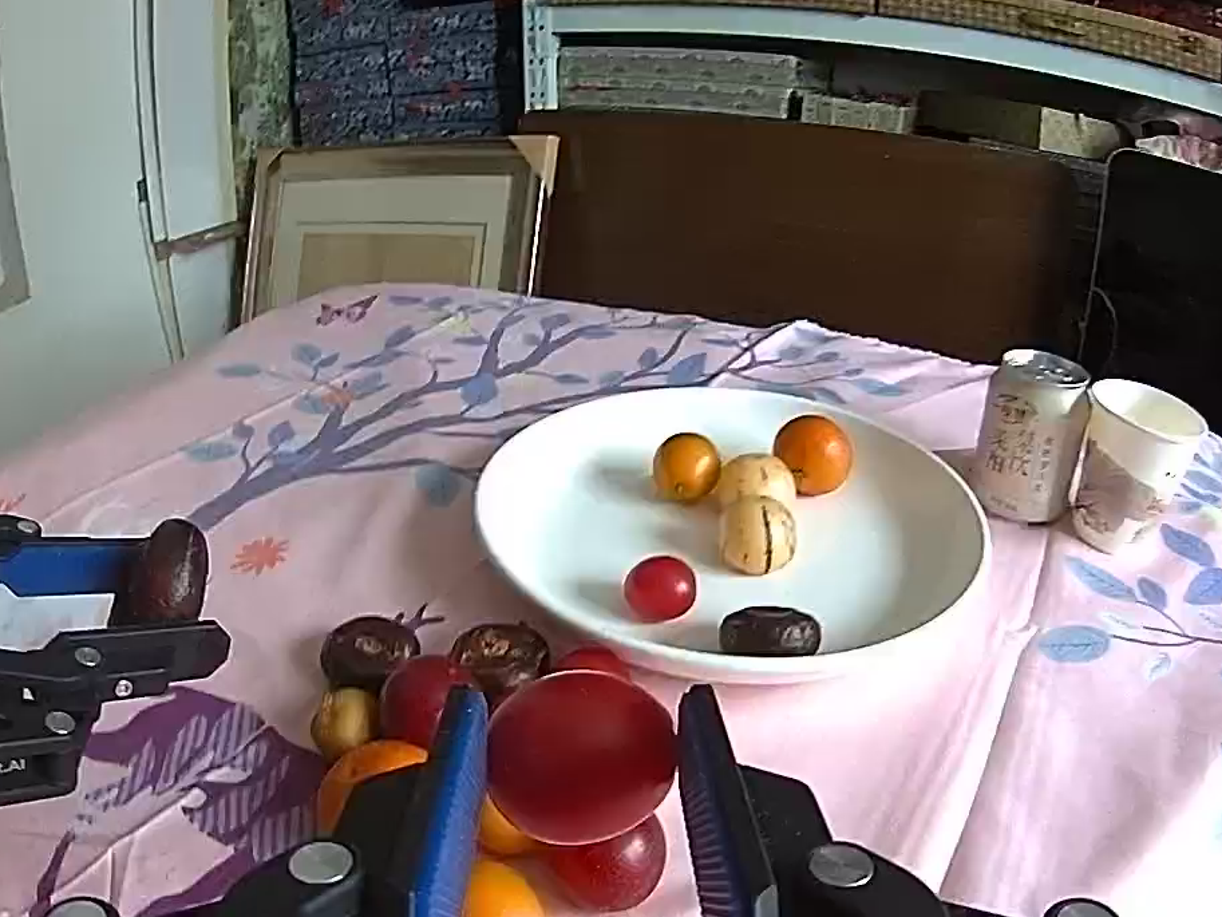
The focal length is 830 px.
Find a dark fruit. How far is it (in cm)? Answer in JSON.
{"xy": [770, 631], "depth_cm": 31.2}
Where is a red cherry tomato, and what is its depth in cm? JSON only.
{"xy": [660, 588], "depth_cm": 35.4}
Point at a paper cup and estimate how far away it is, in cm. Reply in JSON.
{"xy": [1135, 461], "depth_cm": 37.0}
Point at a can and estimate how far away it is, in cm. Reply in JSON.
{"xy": [1031, 437], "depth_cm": 41.3}
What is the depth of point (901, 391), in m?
0.590
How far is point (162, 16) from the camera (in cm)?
120.4
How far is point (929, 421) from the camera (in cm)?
54.9
